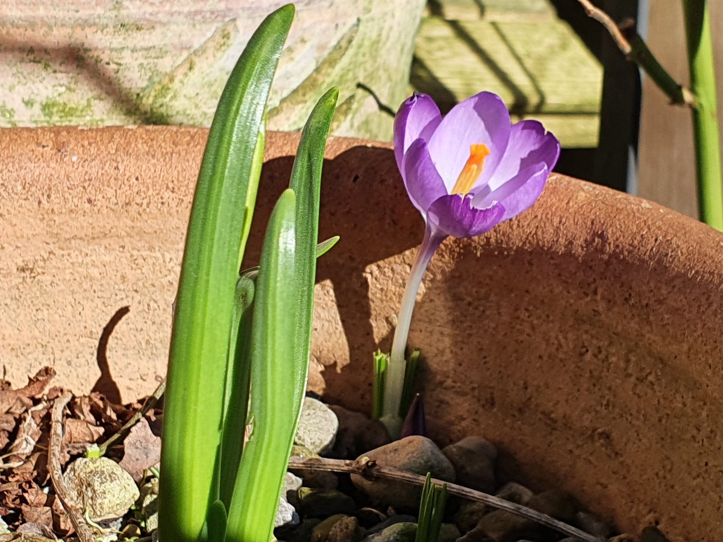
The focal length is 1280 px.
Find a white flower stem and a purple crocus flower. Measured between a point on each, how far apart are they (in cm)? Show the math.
White flower stem: pixel (403, 330), depth ≈ 35.9 cm
Purple crocus flower: pixel (462, 184), depth ≈ 35.0 cm
Difference across the image ≈ 4.3 cm
Depth difference = 35.9 - 35.0 = 0.9 cm
Straight-line distance = √(difference across the image² + depth difference²) = √(4.3² + 0.9²) = 4.4 cm
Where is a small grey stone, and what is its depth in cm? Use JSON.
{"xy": [408, 462], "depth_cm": 35.1}
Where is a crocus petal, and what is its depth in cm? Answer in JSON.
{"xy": [469, 133], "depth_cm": 35.8}
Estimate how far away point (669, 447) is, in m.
0.325
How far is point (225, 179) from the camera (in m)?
0.283
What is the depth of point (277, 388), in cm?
28.4
